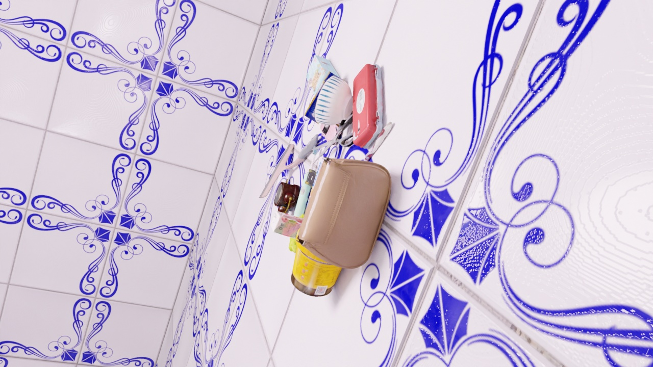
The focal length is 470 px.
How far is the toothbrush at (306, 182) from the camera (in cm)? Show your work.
Opposite edges: (316, 154), (297, 217)
True size parallel to the image plane ~ 18.2 cm
Size in pixels = sqrt((316 - 297)**2 + (217 - 154)**2) = 66 px
Distance from the camera = focal length * true size / size in pixels = 470 * 18.2 / 66 = 129.6 cm
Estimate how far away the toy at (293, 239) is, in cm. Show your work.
Opposite edges: (302, 214), (293, 252)
True size parallel to the image plane ~ 10.6 cm
Size in pixels = sqrt((302 - 293)**2 + (252 - 214)**2) = 39 px
Distance from the camera = focal length * true size / size in pixels = 470 * 10.6 / 39 = 127.7 cm
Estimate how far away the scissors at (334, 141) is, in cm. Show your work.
Opposite edges: (351, 114), (312, 166)
True size parallel to the image plane ~ 16.0 cm
Size in pixels = sqrt((351 - 312)**2 + (166 - 114)**2) = 65 px
Distance from the camera = focal length * true size / size in pixels = 470 * 16.0 / 65 = 115.7 cm
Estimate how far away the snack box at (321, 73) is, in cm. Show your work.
Opposite edges: (308, 85), (334, 67)
True size parallel to the image plane ~ 9.3 cm
Size in pixels = sqrt((334 - 308)**2 + (85 - 67)**2) = 32 px
Distance from the camera = focal length * true size / size in pixels = 470 * 9.3 / 32 = 136.6 cm
